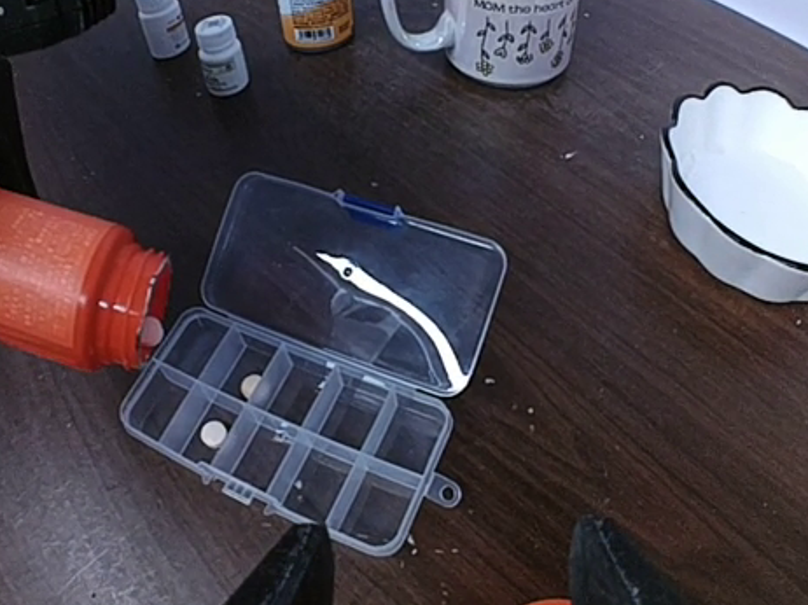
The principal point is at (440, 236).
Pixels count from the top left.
From the gripper's fingertips, what is the position of the small white bottle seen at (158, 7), in cm? Axes: x right, y down, z forward. Answer: -21.1, -22.3, 29.2
